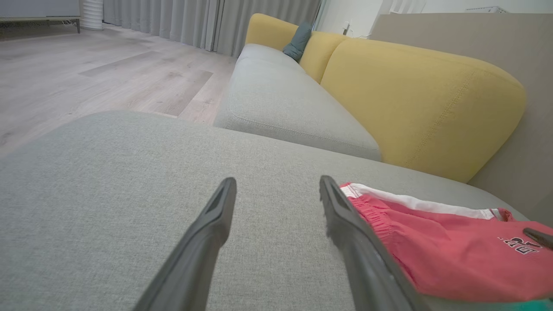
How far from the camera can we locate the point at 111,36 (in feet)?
7.686

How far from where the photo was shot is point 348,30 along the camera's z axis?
201.0 centimetres

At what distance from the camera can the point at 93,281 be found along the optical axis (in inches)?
6.09

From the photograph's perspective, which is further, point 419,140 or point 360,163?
point 419,140

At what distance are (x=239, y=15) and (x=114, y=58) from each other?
2061 mm

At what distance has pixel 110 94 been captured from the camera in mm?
1186

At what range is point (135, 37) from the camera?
2.609 metres

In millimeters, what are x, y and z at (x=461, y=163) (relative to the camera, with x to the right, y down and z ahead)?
(601, -3, 667)

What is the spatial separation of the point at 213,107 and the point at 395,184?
130.1 centimetres

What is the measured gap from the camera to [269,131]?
60.5 cm

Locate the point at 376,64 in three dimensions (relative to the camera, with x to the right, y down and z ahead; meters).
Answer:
(0.445, -0.447, 0.923)

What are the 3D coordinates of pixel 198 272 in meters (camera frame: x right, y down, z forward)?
(-0.023, 0.032, 0.061)

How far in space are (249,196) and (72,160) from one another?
22.0cm

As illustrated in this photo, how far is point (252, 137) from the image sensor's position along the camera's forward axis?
44.0cm

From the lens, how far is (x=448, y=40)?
94.3 cm

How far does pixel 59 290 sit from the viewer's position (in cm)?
14.4

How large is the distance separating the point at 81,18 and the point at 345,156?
331.9 centimetres

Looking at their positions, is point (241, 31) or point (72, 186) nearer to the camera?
point (72, 186)

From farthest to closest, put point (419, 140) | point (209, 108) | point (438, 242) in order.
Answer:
point (209, 108), point (419, 140), point (438, 242)

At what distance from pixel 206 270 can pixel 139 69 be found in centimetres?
208.9

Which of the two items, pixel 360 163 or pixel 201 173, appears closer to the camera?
pixel 201 173

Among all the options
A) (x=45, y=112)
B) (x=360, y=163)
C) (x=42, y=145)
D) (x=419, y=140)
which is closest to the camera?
(x=42, y=145)

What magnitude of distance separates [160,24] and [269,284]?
3.945 meters
